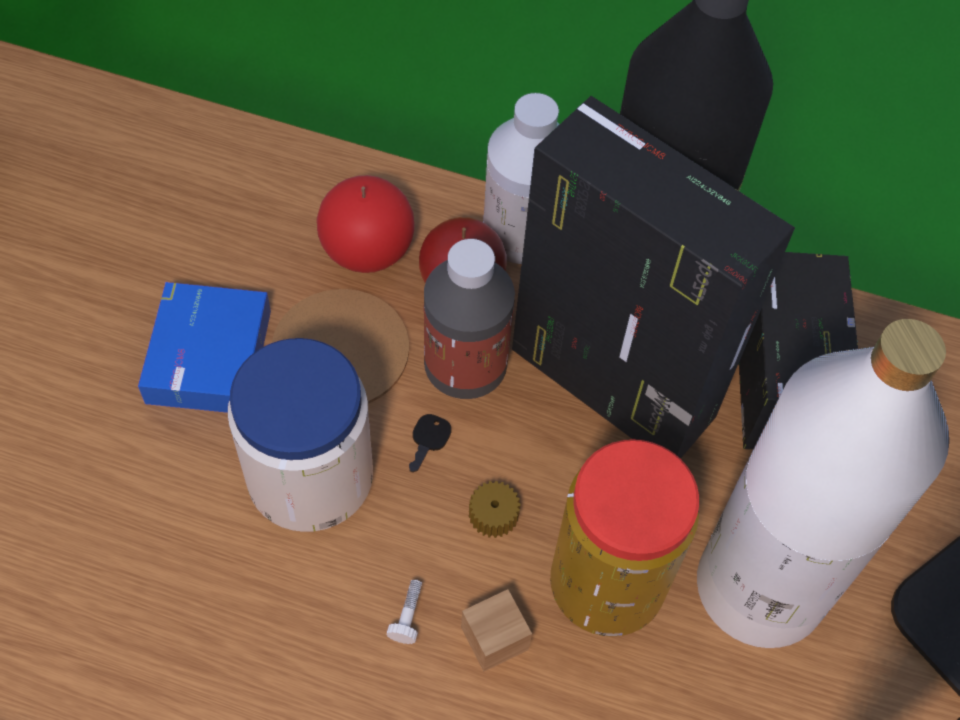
Please tell me the depth of the cube @ (495, 630) as seen from the camera. Answer in millimeters.
807 mm
Report the depth value at the bottle @ (467, 322). Answer in millimeters.
844 mm
Estimate the distance between the camera and the gear @ (494, 509). Answer in millimeters.
865 mm
